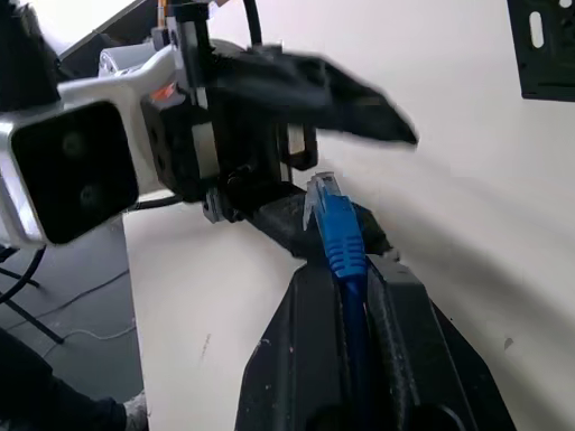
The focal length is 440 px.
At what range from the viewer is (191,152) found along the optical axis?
0.553 ft

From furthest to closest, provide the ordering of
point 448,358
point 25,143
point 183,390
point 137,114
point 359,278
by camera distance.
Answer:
1. point 183,390
2. point 137,114
3. point 25,143
4. point 359,278
5. point 448,358

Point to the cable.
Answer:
(341,243)

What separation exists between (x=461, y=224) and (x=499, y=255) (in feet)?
0.086

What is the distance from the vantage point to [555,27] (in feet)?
0.685

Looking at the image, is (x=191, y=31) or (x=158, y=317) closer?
(x=191, y=31)

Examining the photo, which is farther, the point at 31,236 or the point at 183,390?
the point at 183,390

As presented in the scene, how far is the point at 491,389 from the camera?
0.063 meters

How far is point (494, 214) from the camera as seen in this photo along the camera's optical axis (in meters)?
0.204

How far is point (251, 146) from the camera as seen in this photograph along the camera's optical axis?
0.573ft

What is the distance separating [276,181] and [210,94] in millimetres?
41

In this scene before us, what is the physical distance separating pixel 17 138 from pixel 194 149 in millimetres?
57

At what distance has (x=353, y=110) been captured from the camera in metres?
0.113

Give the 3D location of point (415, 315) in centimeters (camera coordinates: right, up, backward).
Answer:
(2.0, -1.6, -6.8)

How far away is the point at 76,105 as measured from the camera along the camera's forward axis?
0.156 metres

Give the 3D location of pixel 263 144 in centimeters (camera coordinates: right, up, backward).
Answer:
(-0.9, 2.7, -17.0)

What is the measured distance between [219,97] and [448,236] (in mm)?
123

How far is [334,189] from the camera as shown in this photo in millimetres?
107
